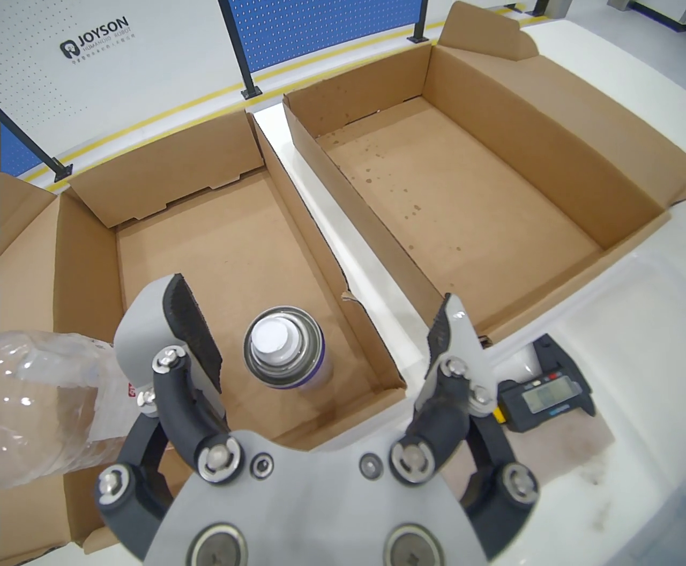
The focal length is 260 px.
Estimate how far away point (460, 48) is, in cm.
31.8
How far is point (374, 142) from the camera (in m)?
0.33
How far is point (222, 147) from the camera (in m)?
0.28
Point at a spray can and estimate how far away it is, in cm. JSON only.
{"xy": [284, 348], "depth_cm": 11.5}
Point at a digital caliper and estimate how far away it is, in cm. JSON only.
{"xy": [542, 396], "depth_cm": 18.0}
